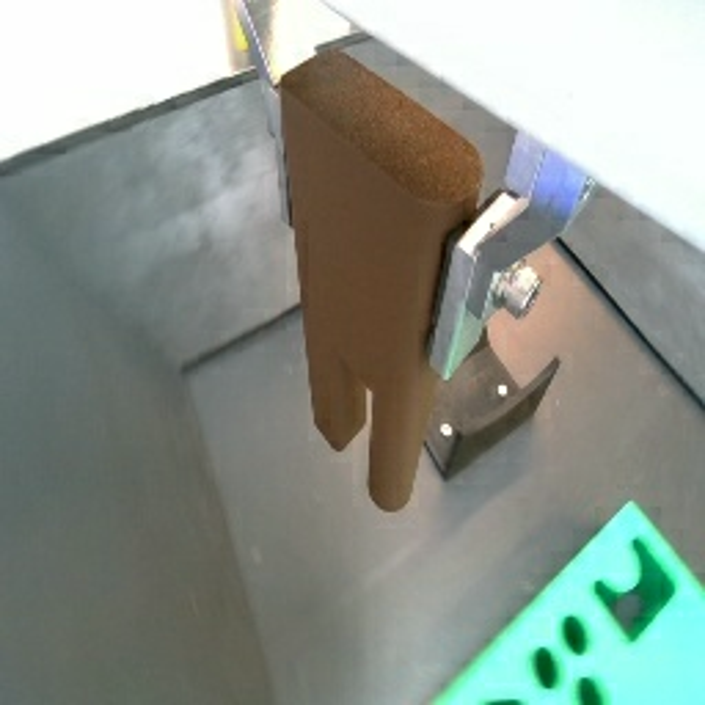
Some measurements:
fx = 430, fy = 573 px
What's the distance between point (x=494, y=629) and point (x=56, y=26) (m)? It's about 0.670 meters.
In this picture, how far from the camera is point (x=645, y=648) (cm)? Roughly 32.1 centimeters from the viewpoint.
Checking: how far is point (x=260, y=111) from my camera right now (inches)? I'd say 19.5 inches.
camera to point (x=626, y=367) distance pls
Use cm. Close to 49.4 centimeters.
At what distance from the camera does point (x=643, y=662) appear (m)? Roughly 0.317 meters from the viewpoint.
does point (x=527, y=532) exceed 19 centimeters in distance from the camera yes
